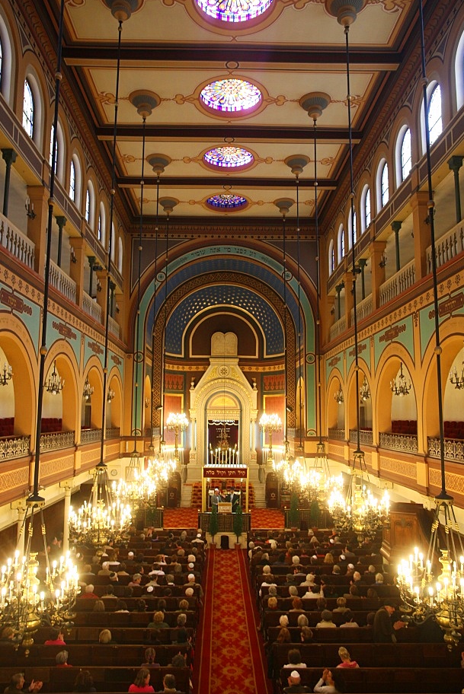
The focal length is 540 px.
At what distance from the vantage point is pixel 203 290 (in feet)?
99.1

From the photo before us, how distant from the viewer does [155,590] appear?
12.8 metres

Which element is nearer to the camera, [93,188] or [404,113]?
[404,113]

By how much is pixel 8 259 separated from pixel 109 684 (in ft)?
24.4

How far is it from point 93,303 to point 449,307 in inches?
451

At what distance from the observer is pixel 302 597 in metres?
12.6

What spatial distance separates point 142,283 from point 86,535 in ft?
50.5

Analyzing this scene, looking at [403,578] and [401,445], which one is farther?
[401,445]

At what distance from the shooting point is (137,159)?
1924 centimetres

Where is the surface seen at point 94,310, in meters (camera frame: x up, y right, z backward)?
(1.21, -4.61, -18.07)

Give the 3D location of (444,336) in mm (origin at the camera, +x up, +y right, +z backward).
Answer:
(210, 4366, -11127)

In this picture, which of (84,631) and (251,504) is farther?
(251,504)

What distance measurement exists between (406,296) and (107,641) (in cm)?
1000

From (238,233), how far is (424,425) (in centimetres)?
1491

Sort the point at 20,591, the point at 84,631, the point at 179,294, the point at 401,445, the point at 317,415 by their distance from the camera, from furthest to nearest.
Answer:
the point at 179,294 > the point at 317,415 > the point at 401,445 > the point at 84,631 > the point at 20,591

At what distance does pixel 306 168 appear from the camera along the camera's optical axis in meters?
19.9

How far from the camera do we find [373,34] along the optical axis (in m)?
12.8

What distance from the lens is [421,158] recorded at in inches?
502

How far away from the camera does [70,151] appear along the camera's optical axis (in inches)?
589

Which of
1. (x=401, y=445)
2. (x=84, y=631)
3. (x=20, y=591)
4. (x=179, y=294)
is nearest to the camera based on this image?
(x=20, y=591)

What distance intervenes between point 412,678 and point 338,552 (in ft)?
25.5

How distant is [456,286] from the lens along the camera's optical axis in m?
10.6

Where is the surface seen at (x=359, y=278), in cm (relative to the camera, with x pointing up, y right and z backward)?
(264, 487, -2074)
